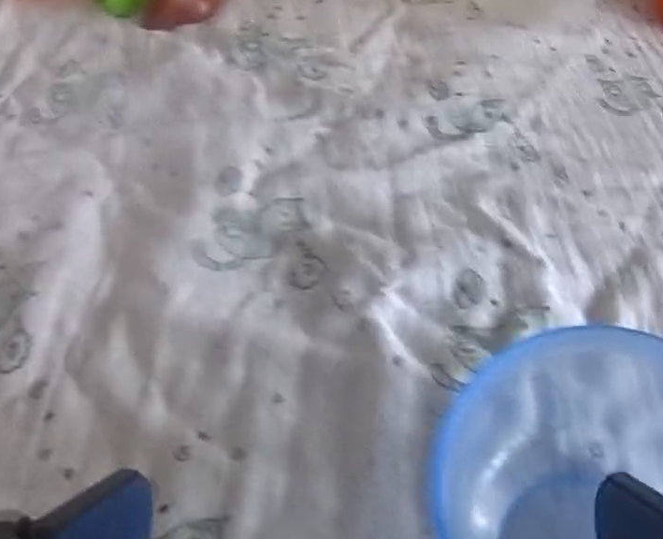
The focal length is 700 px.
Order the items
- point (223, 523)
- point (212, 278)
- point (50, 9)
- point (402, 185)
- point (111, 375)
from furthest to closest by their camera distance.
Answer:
point (50, 9)
point (402, 185)
point (212, 278)
point (111, 375)
point (223, 523)

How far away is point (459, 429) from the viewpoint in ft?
0.563

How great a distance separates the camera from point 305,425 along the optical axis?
21.2cm

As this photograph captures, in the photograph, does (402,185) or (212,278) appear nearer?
(212,278)

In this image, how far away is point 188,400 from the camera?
216mm

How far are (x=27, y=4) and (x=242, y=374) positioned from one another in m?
0.295

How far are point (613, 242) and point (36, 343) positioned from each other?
225 mm

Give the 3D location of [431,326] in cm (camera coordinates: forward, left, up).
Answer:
(23.5, -3.4, -1.9)

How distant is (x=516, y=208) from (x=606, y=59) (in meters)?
0.148

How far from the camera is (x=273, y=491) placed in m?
0.197

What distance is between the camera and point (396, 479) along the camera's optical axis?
0.658 ft

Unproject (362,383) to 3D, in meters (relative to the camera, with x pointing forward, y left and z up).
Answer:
(0.221, -0.010, -0.036)

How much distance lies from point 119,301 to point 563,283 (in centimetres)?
16.3

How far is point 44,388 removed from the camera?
0.711 feet

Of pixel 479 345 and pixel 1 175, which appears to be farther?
pixel 1 175

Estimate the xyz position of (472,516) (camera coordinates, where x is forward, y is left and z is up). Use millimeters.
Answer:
(192, -41, -72)

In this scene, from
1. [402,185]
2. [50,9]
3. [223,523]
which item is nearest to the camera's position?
[223,523]

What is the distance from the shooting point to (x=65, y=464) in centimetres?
20.0

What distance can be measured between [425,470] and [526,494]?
0.106ft

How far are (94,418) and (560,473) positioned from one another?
14.9cm

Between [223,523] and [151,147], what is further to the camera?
[151,147]

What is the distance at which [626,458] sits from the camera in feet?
0.677

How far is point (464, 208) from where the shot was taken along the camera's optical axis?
0.892 ft
